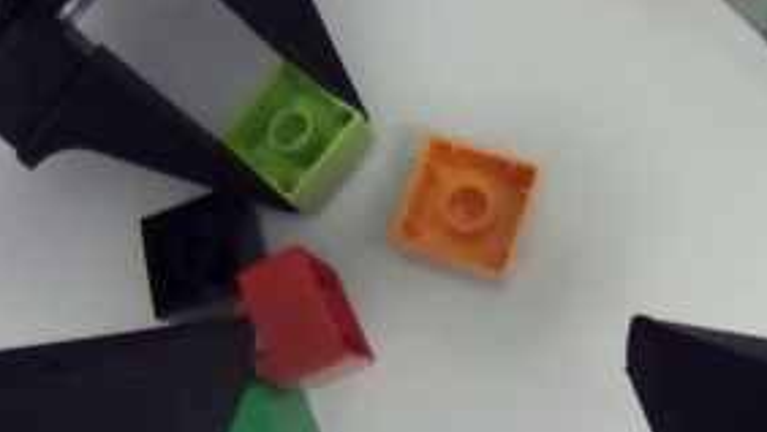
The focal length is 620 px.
### Suppose the orange brick @ (x=469, y=194) leans over sideways onto the lime brick @ (x=300, y=134). Which side of the orange brick @ (x=469, y=194) should be propped, right or left, camera's view?
Left

### Numbering them 1 and 2 from the left in this photo, which gets number 1, the lime brick @ (x=300, y=134) or the orange brick @ (x=469, y=194)?
The lime brick

